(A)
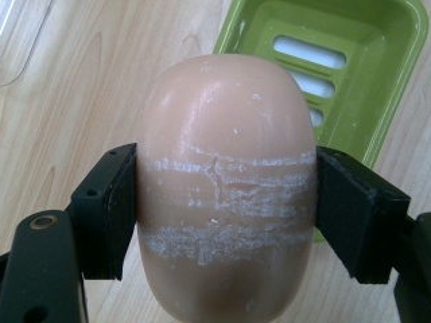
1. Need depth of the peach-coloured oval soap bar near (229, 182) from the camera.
7.5 cm
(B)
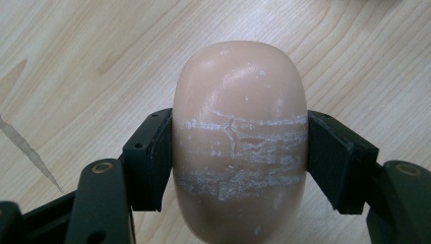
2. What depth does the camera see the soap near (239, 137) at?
7.5 cm
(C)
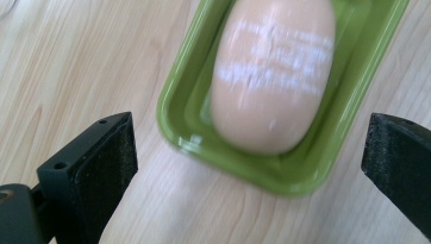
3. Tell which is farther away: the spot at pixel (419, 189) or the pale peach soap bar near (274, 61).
the pale peach soap bar near (274, 61)
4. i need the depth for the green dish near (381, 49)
11.9 cm
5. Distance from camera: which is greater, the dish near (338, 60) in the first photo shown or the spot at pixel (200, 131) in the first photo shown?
the dish near (338, 60) in the first photo shown
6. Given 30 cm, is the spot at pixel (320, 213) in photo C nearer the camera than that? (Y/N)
Y
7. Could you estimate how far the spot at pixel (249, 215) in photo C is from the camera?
16.1 cm
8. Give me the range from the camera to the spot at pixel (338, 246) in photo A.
8.1 cm
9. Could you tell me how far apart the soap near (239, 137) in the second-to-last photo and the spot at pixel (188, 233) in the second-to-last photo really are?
12.4 cm
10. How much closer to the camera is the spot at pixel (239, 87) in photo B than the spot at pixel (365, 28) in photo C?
5.2 cm
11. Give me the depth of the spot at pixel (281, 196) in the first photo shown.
7.8 cm
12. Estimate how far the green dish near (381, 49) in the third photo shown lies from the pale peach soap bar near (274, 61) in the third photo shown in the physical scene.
5.2 cm
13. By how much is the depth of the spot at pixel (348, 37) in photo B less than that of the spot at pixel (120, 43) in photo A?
3.7 cm
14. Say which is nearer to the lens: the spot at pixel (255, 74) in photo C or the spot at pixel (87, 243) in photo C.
the spot at pixel (87, 243) in photo C
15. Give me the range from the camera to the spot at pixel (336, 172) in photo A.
8.2 cm
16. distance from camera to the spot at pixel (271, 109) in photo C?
12.0 cm
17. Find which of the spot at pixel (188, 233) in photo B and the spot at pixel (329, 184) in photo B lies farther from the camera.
the spot at pixel (188, 233) in photo B
